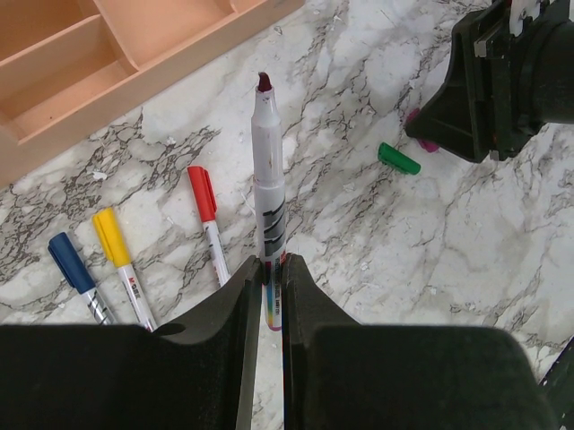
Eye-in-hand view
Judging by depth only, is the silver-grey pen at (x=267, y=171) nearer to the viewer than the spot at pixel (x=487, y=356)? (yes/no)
no
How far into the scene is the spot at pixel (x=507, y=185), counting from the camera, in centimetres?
35.1 centimetres
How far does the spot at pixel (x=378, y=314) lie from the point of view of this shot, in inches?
11.8 inches
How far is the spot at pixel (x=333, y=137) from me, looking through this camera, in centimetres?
30.0 centimetres
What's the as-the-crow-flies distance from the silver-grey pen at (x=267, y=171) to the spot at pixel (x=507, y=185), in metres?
0.333 metres
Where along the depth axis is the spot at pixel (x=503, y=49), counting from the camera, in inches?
7.6 inches
